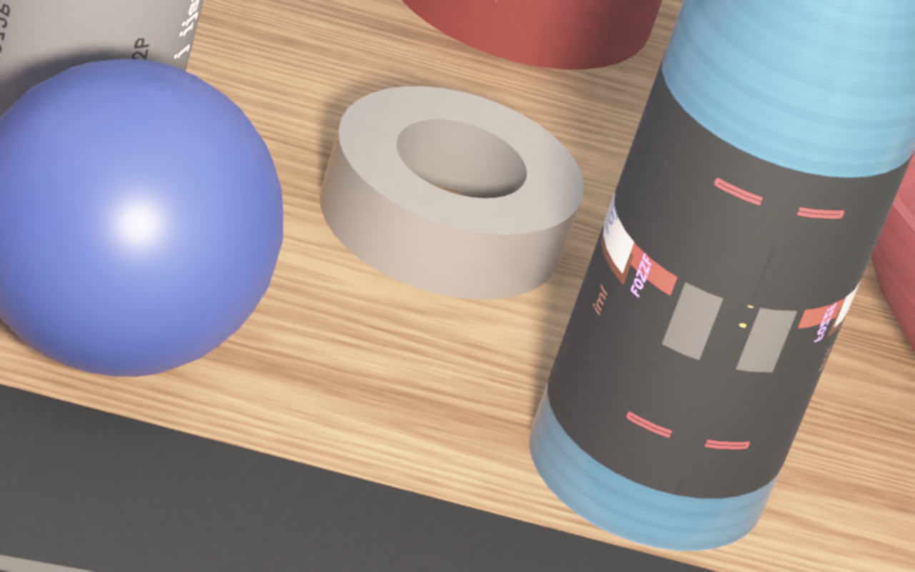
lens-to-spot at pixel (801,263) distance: 62.6 cm
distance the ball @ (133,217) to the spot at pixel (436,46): 20.7 cm
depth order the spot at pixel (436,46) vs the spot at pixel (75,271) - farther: the spot at pixel (436,46)
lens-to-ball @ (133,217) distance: 62.2 cm
